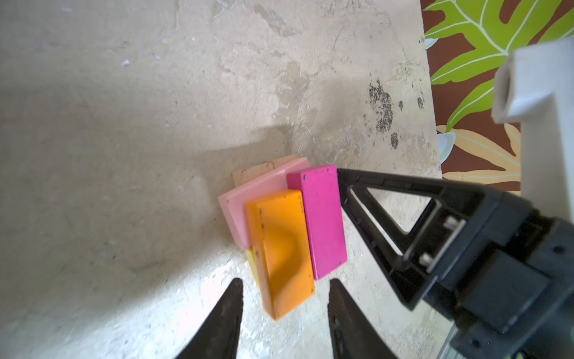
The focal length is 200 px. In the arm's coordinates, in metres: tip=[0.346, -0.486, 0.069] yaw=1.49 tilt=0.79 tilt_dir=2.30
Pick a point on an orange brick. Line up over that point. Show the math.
Orange brick: at (281, 248)
Going straight down, the gripper lands at: (274, 286)
Error right in the image ≈ 0.004 m
Error up in the image ≈ 0.016 m
Image right, in the arm's axes = (cos(yaw), sin(yaw)) = (cos(1.49), sin(1.49)) = (0.081, 0.997)
Image up, in the arm's axes = (-sin(yaw), cos(yaw)) = (-0.997, 0.081)
Move = error right × image right + error up × image up = 0.004 × (0.081, 0.997) + 0.016 × (-0.997, 0.081) = (-0.016, 0.005) m
Target = tip + move = (0.346, -0.486) + (-0.016, 0.005) = (0.330, -0.481) m
Length of the move = √((-0.016)² + 0.005²) = 0.017 m
Lined up to begin with (within 0.02 m)? 0.017 < 0.02, so yes
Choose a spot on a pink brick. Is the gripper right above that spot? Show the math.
Pink brick: at (243, 199)
Going straight down, the gripper lands at: (274, 286)
Error right in the image ≈ -0.011 m
Error up in the image ≈ 0.040 m
Image right, in the arm's axes = (cos(yaw), sin(yaw)) = (cos(1.49), sin(1.49)) = (0.081, 0.997)
Image up, in the arm's axes = (-sin(yaw), cos(yaw)) = (-0.997, 0.081)
Move = error right × image right + error up × image up = -0.011 × (0.081, 0.997) + 0.040 × (-0.997, 0.081) = (-0.041, -0.008) m
Target = tip + move = (0.346, -0.486) + (-0.041, -0.008) = (0.305, -0.494) m
Length of the move = √((-0.041)² + (-0.008)²) = 0.042 m
Lined up (within 0.02 m)? 0.042 ≥ 0.02, so no
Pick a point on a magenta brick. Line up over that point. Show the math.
Magenta brick: at (320, 217)
Going straight down, the gripper lands at: (274, 286)
Error right in the image ≈ 0.031 m
Error up in the image ≈ 0.030 m
Image right, in the arm's axes = (cos(yaw), sin(yaw)) = (cos(1.49), sin(1.49)) = (0.081, 0.997)
Image up, in the arm's axes = (-sin(yaw), cos(yaw)) = (-0.997, 0.081)
Move = error right × image right + error up × image up = 0.031 × (0.081, 0.997) + 0.030 × (-0.997, 0.081) = (-0.027, 0.033) m
Target = tip + move = (0.346, -0.486) + (-0.027, 0.033) = (0.319, -0.453) m
Length of the move = √((-0.027)² + 0.033²) = 0.043 m
Lined up to begin with (within 0.02 m)? 0.043 ≥ 0.02, so no
